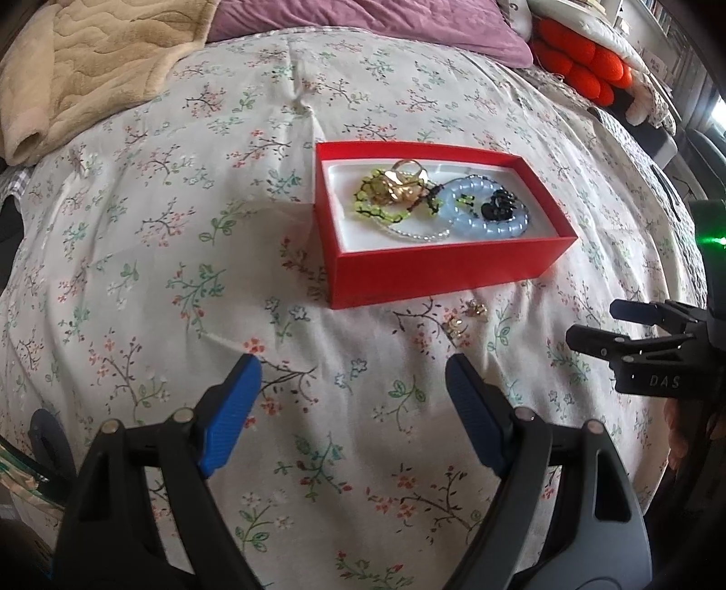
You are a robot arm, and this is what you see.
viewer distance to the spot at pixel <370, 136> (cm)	25.1
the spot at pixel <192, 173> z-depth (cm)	20.8
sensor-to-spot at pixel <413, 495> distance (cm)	12.4
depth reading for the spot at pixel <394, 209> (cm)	16.3
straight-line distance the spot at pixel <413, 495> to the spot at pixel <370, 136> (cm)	29.8
